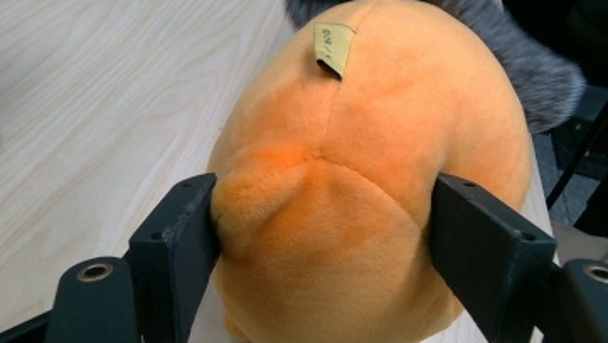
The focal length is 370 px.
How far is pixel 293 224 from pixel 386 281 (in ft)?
0.084

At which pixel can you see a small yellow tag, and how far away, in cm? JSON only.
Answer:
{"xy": [334, 49], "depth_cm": 8.3}

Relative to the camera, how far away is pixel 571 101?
17.6 centimetres

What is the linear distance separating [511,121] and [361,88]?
0.045m

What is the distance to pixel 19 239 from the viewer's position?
0.171 meters

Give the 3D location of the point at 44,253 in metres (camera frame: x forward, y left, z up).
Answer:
(0.168, 0.124, -0.039)

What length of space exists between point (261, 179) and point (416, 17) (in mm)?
66

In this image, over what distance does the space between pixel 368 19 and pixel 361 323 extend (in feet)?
0.249

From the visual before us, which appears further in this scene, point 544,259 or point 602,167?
point 602,167

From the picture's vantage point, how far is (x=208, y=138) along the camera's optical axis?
228mm

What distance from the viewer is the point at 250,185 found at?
8.0cm

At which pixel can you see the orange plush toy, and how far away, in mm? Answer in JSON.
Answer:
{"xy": [354, 182], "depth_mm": 77}

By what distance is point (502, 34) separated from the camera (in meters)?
0.183

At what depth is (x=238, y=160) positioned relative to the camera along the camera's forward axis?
3.35 inches

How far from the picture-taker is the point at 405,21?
0.340ft

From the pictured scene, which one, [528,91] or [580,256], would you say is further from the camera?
[580,256]

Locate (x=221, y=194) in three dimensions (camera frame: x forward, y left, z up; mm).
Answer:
(85, 19, -5)

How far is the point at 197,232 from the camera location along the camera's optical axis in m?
0.079
